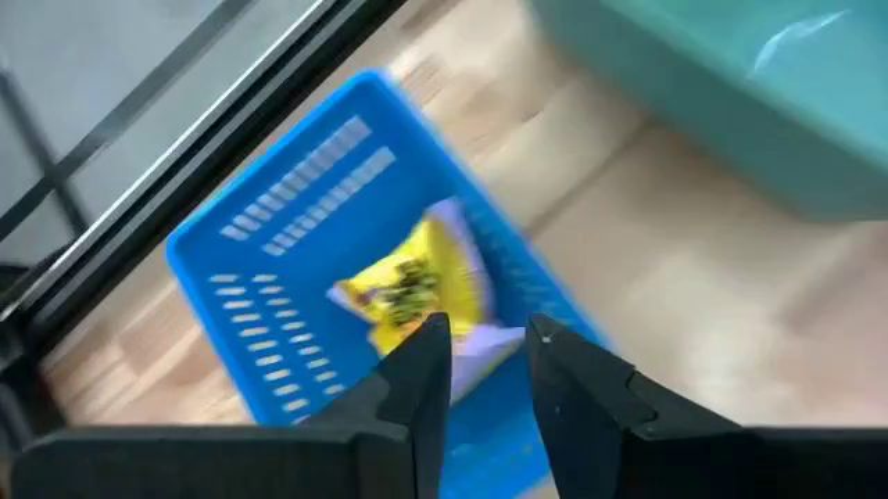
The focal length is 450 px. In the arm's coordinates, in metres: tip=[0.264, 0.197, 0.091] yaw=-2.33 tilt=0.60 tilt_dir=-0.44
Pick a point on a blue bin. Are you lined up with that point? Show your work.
Blue bin: at (264, 250)
Going straight down, the gripper lands at: (512, 339)
Error right in the picture ≈ -0.115 m
Error up in the picture ≈ 0.043 m
Picture right, in the arm's axes = (cos(yaw), sin(yaw)) = (cos(-2.33), sin(-2.33)) = (-0.688, -0.725)
Picture up, in the arm's axes = (-sin(yaw), cos(yaw)) = (0.725, -0.688)
Move = error right * picture right + error up * picture up = -0.115 * (-0.688, -0.725) + 0.043 * (0.725, -0.688) = (0.110, 0.054) m
Goal = tip + move = (0.264, 0.197) + (0.110, 0.054) = (0.374, 0.251) m
Length of the move = sqrt(0.110^2 + 0.054^2) = 0.123 m
Lined up (within 0.02 m)? 0.123 >= 0.02, so no
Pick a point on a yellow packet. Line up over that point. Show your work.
Yellow packet: at (404, 294)
Going straight down, the gripper lands at: (512, 339)
Error right in the picture ≈ -0.043 m
Error up in the picture ≈ 0.018 m
Picture right, in the arm's axes = (cos(yaw), sin(yaw)) = (cos(-2.33), sin(-2.33)) = (-0.688, -0.725)
Picture up, in the arm's axes = (-sin(yaw), cos(yaw)) = (0.725, -0.688)
Move = error right * picture right + error up * picture up = -0.043 * (-0.688, -0.725) + 0.018 * (0.725, -0.688) = (0.043, 0.019) m
Goal = tip + move = (0.264, 0.197) + (0.043, 0.019) = (0.307, 0.216) m
Length of the move = sqrt(0.043^2 + 0.019^2) = 0.047 m
Lined up already (within 0.02 m)? 0.047 >= 0.02, so no
